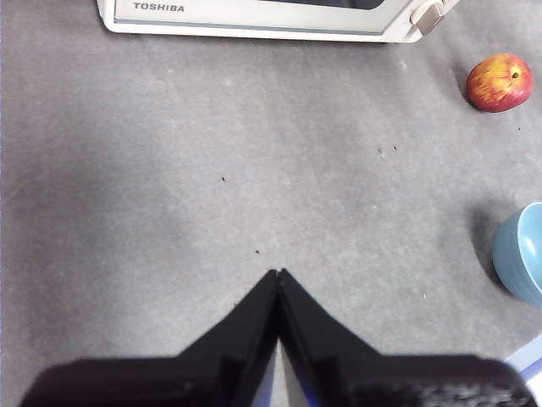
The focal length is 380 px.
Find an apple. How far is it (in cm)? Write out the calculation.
Pixel: (500, 82)
Endpoints: (487, 58), (511, 107)
Apparent size = sqrt((511 - 487)^2 + (107 - 58)^2) = 55 px
True size ≈ 7.3 cm
Depth = focal length * true size / apparent size = 380 * 7.3 / 55 = 50.4 cm
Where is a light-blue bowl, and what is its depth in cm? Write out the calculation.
Pixel: (518, 237)
Endpoints: (517, 213), (517, 296)
Apparent size = 296 - 213 = 83 px
True size ≈ 8.9 cm
Depth = focal length * true size / apparent size = 380 * 8.9 / 83 = 40.7 cm
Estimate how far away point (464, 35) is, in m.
0.589
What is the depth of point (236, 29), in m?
0.371
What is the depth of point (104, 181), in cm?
30.9
